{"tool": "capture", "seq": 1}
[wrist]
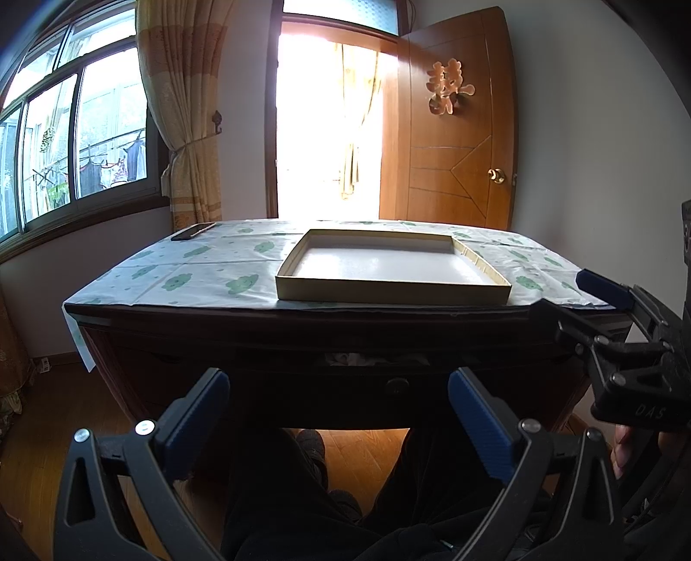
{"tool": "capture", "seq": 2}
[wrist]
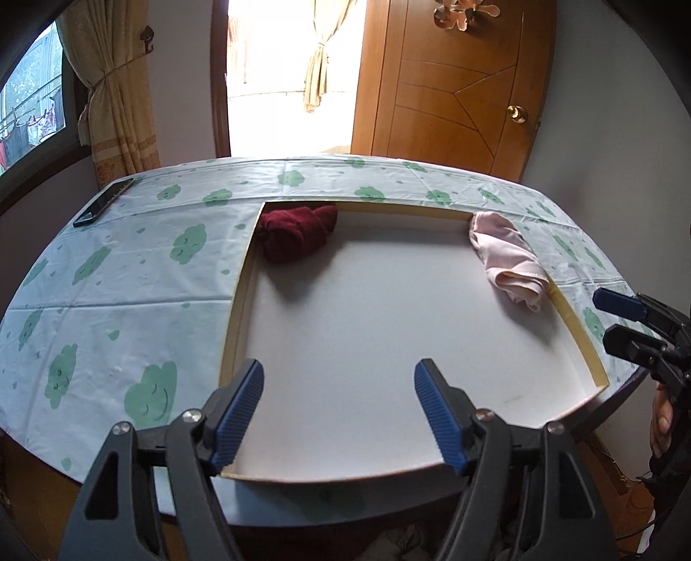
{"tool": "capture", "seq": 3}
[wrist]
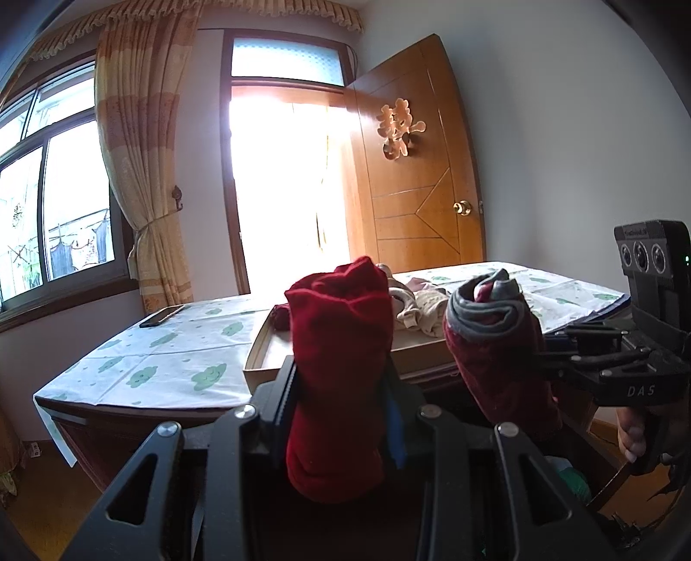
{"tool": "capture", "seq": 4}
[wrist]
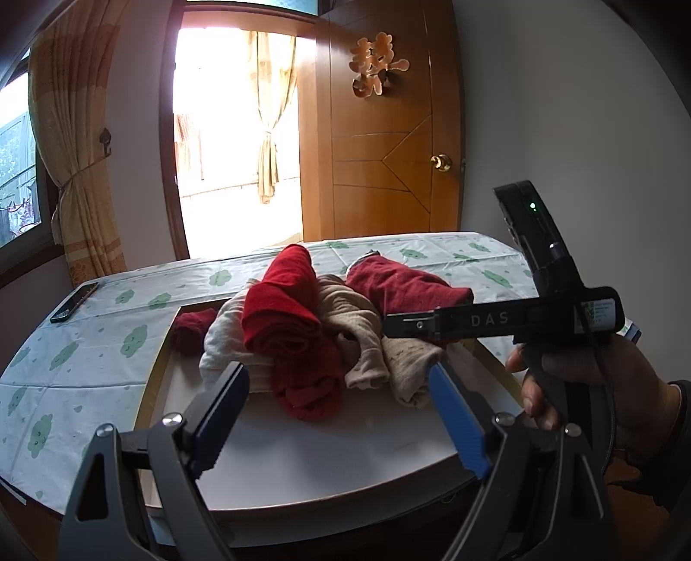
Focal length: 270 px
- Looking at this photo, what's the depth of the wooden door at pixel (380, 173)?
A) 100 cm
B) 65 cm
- A
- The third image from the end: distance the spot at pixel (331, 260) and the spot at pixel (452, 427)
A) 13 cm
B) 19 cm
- B
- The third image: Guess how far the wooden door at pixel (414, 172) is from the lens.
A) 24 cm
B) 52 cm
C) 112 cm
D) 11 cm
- C
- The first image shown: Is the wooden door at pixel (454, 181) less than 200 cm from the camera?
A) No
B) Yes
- B
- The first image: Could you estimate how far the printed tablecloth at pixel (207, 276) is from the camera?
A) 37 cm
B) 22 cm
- A
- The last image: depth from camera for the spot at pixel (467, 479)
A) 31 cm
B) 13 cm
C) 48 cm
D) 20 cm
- B
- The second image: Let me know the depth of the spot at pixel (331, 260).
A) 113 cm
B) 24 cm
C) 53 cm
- B
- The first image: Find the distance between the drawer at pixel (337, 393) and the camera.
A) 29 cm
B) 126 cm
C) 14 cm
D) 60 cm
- A
